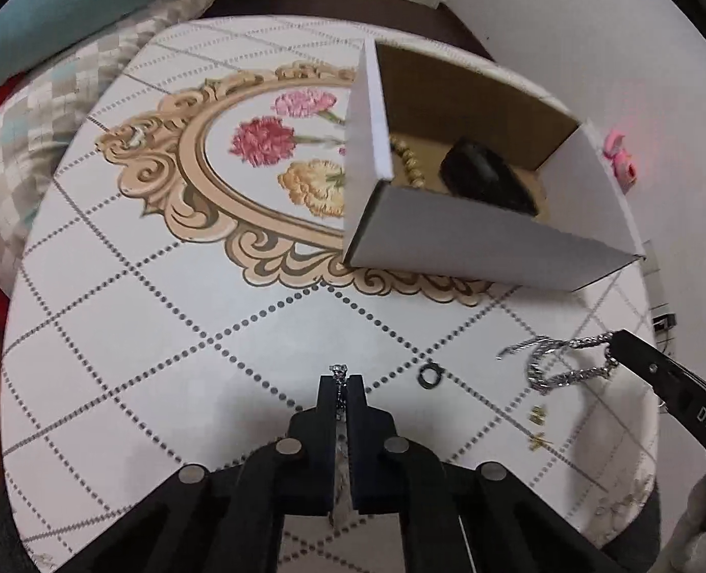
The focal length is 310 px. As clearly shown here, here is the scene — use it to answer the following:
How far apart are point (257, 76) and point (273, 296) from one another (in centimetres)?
19.2

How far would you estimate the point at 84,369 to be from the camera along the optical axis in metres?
0.114

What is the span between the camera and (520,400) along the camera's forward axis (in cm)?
16.0

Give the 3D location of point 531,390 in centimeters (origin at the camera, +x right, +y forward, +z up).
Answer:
(11.1, 16.4, -6.2)

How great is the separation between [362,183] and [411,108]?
109 mm

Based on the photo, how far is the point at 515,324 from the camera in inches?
6.94

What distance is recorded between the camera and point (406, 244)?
0.140 m

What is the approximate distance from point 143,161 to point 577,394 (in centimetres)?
33.8

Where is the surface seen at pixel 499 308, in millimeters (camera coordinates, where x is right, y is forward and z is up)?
(90, 177, -12)

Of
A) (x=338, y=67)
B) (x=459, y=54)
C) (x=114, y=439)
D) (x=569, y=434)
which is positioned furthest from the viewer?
(x=459, y=54)

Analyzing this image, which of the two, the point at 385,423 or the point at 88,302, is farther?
the point at 88,302

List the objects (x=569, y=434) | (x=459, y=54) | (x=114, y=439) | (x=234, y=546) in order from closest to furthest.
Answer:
(x=234, y=546) < (x=114, y=439) < (x=569, y=434) < (x=459, y=54)

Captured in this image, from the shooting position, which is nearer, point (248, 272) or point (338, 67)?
point (248, 272)

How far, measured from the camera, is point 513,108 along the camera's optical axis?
0.177m

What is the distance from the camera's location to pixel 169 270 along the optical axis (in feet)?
0.469

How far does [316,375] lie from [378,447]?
0.236 feet

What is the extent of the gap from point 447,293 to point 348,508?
0.126 meters

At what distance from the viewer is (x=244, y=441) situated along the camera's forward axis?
124 mm

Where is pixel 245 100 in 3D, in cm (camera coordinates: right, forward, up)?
(-7.8, 19.5, 14.1)

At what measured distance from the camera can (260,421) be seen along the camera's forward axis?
129 mm

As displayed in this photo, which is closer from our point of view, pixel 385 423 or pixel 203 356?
pixel 385 423

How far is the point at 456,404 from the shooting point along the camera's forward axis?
15.2 cm

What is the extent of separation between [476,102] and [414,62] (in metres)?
0.053
